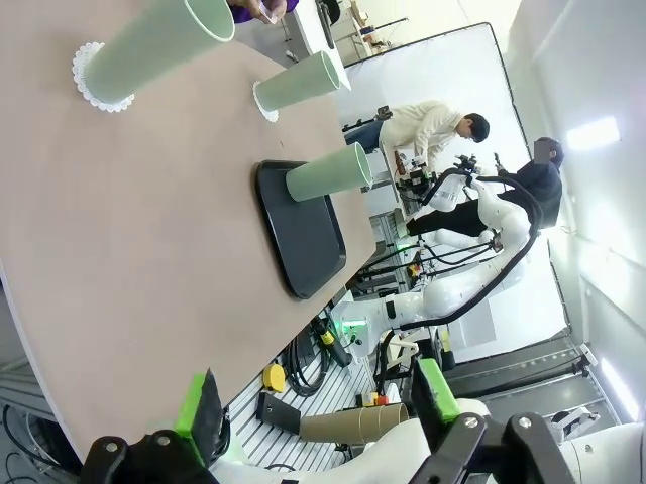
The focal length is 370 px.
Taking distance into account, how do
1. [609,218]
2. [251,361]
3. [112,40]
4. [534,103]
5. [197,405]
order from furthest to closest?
1. [534,103]
2. [609,218]
3. [251,361]
4. [112,40]
5. [197,405]

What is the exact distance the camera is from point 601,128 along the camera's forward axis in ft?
9.32

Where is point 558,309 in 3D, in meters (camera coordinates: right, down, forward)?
(2.587, 0.629, 3.298)

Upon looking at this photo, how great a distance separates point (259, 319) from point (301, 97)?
0.45m

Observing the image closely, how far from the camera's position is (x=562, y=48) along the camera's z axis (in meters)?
3.04

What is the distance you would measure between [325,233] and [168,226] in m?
0.54

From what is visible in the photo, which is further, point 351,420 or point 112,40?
point 351,420

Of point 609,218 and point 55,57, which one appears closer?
point 55,57

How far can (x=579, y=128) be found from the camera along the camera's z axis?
3.27m

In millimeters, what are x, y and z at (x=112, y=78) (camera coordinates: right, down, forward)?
(-204, -172, 298)

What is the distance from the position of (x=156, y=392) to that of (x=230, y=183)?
34.5cm

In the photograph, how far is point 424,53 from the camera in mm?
3340

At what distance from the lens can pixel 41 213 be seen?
24.6cm

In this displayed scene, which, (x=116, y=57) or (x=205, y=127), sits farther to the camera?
(x=205, y=127)

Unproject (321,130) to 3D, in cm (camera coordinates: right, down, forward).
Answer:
(1.5, -38.6, 113.8)

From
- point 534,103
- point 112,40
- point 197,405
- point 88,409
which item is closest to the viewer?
point 197,405

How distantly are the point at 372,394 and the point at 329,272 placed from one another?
1.739 ft

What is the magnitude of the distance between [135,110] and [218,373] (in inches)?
13.16

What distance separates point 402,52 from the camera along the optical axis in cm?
338.5

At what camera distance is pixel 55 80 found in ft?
0.87

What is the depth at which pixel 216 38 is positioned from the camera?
0.911 ft

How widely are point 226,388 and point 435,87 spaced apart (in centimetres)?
377.7

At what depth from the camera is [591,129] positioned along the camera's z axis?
9.909 feet
